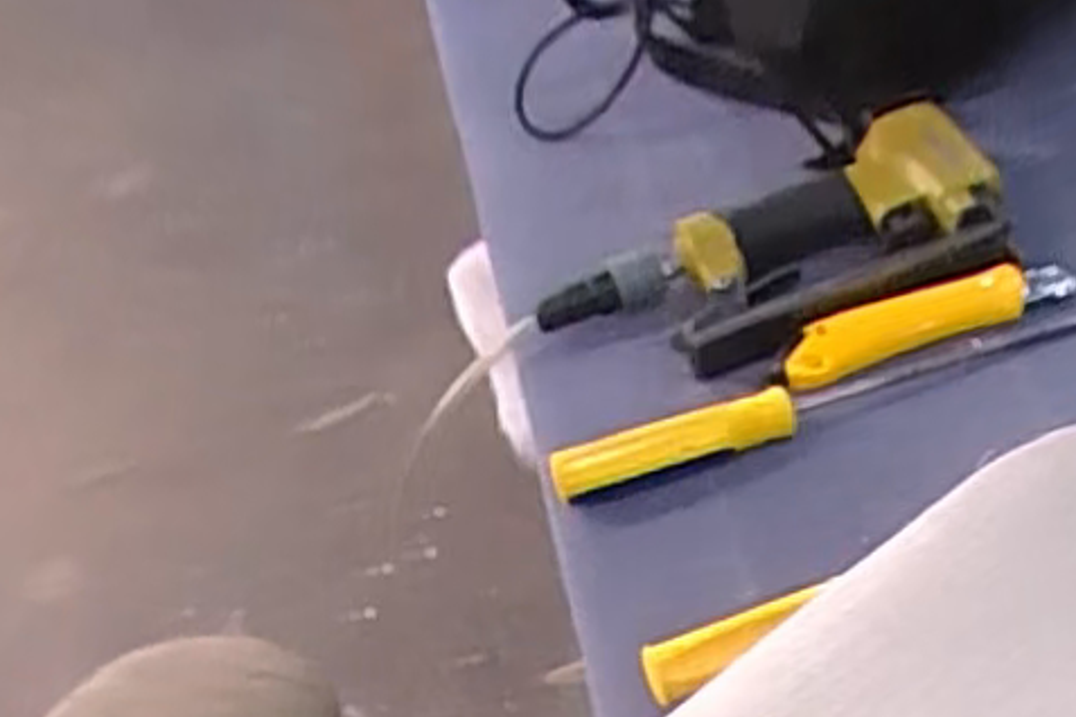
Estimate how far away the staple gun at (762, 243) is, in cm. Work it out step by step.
Edges: (543, 331), (986, 154)
Actual span parallel to the image plane ≈ 24.7 cm
Span in the image = sqrt((986 - 543)^2 + (331 - 154)^2) = 477 px
Focal length ≈ 1450 px
Depth = focal length * actual span / span in the image = 1450 * 24.7 / 477 = 75.1 cm
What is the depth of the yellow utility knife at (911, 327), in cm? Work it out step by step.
Edges: (780, 373), (1067, 271)
Actual span parallel to the image plane ≈ 15.1 cm
Span in the image = sqrt((1067 - 780)^2 + (373 - 271)^2) = 305 px
Depth = focal length * actual span / span in the image = 1450 * 15.1 / 305 = 71.8 cm
